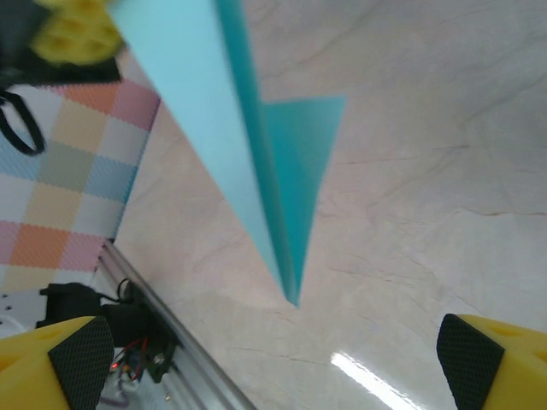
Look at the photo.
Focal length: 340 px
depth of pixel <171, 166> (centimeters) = 59.8
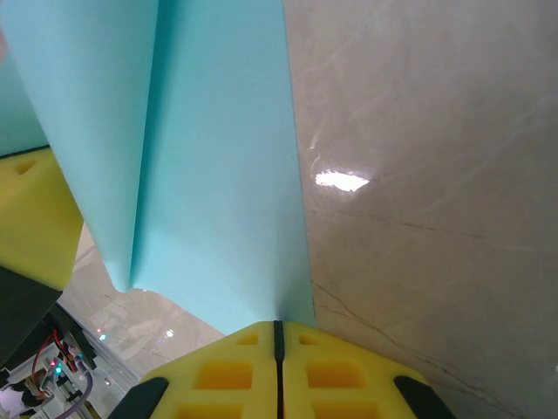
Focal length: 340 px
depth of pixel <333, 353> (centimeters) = 7.2
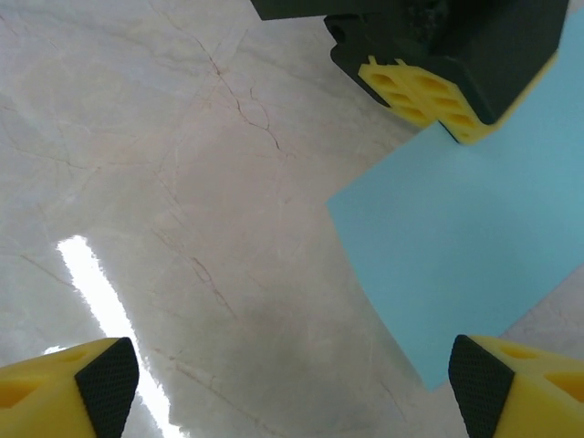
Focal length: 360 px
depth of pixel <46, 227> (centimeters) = 16.1
